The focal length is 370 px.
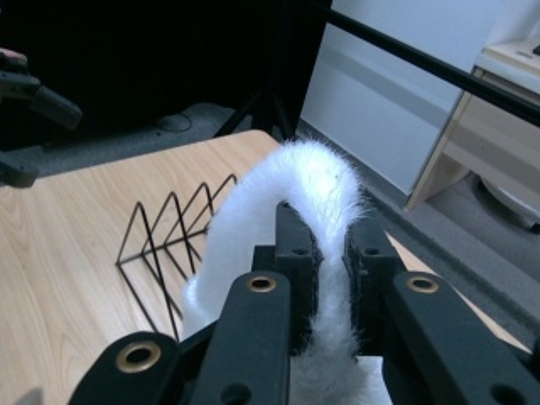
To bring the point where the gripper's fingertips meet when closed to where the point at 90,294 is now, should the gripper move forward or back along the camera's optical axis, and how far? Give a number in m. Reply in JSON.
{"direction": "forward", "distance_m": 0.329}

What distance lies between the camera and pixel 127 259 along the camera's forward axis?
48.6 cm

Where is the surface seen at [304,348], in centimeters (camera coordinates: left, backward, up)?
(-0.8, -8.5, -3.4)

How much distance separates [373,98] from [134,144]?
1.131 meters

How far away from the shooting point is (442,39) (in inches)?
50.72

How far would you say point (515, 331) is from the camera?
123.2 centimetres

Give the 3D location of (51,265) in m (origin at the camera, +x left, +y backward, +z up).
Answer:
(0.269, -0.464, -0.078)

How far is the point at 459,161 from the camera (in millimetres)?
1417

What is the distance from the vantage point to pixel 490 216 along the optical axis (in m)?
1.718

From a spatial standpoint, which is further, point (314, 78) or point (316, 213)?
point (314, 78)

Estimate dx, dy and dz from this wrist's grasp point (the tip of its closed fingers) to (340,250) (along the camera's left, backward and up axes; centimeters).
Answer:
(-0.3, 1.8, -0.4)

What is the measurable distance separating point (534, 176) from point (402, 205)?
549 millimetres

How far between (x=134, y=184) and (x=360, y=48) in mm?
1331

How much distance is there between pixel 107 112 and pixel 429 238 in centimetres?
150.9

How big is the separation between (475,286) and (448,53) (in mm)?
880

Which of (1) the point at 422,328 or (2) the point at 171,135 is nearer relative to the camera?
(1) the point at 422,328

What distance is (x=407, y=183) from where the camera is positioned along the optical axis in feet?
5.317

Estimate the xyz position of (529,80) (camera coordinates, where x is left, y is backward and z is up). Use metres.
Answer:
(-0.821, -1.111, 0.388)

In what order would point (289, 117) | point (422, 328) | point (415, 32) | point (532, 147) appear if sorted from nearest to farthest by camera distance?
point (422, 328), point (532, 147), point (415, 32), point (289, 117)

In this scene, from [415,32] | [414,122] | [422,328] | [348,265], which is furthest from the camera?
[414,122]

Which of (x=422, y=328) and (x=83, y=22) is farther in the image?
(x=83, y=22)

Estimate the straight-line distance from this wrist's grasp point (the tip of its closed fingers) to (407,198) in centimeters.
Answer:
164.5

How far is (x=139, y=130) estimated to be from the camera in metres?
1.852

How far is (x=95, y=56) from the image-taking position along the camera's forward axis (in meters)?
1.458

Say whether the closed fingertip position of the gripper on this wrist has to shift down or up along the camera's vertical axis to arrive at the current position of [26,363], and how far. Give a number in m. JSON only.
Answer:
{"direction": "down", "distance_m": 0.152}

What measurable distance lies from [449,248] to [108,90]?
159.0 cm

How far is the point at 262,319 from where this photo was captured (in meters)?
0.061
